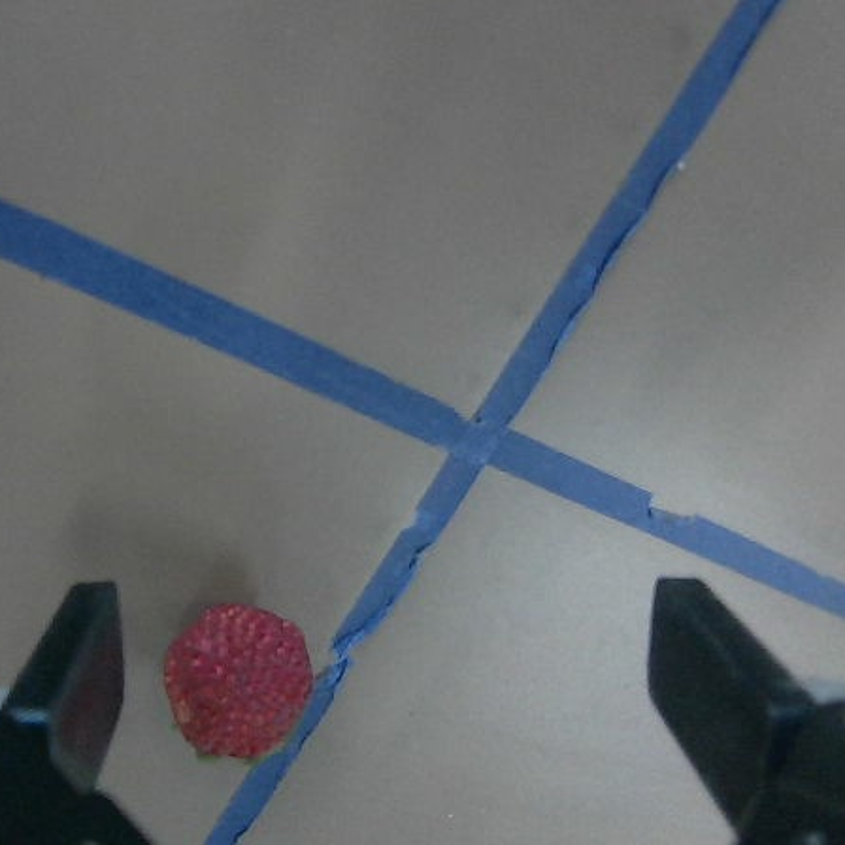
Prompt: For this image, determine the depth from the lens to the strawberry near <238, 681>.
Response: 17.3 cm

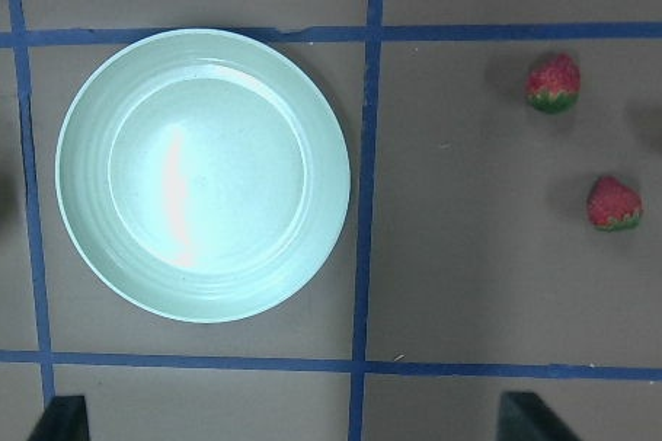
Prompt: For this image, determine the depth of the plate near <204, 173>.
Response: 47.2 cm

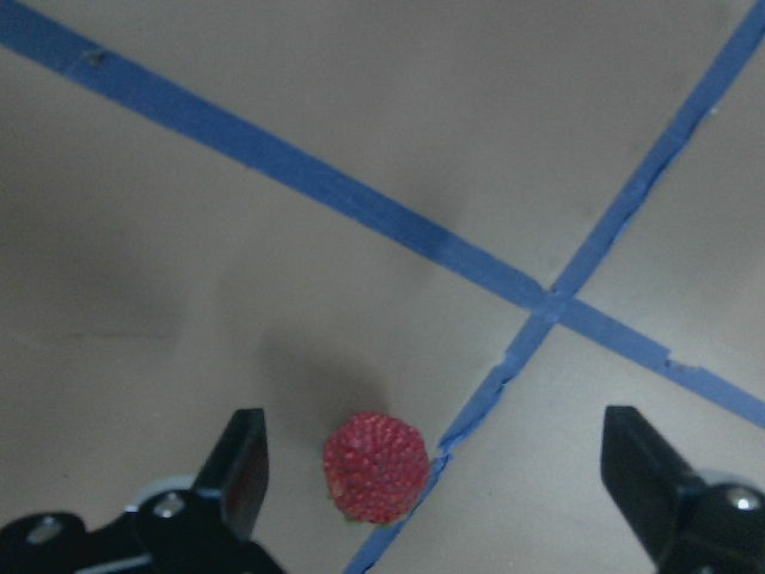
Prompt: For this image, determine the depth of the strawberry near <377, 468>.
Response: 15.1 cm

